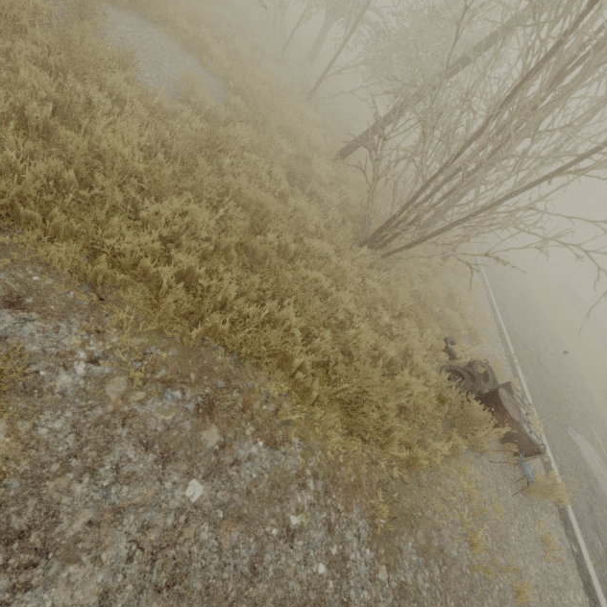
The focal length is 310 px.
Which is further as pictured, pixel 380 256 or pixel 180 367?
pixel 380 256

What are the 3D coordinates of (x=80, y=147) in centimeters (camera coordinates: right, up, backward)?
(-234, 163, -323)

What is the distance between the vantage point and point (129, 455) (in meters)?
2.46

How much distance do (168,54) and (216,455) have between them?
850 centimetres

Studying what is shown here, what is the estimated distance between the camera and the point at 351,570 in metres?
3.03

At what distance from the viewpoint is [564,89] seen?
23.6 feet

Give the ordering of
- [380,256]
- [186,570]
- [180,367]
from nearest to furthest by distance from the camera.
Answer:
[186,570] < [180,367] < [380,256]

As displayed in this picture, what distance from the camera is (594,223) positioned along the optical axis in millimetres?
5441

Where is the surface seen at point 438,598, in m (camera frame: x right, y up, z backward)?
(1.46, -3.20, -3.31)

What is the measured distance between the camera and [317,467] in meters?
3.44

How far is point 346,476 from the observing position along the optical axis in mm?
3607

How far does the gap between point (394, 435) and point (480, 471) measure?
6.84ft

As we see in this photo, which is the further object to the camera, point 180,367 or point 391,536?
point 391,536

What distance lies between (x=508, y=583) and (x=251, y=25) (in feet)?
52.9

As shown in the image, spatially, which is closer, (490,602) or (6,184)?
(6,184)

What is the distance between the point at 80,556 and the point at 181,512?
0.66 meters

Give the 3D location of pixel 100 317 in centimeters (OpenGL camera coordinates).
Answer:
(-192, -13, -292)

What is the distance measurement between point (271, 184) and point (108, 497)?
208 inches

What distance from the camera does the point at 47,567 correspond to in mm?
1900

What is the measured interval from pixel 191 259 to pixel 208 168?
159cm

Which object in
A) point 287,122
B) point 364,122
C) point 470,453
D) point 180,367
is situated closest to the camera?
point 180,367

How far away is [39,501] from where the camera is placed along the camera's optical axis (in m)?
2.03

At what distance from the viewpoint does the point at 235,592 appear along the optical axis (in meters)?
2.39
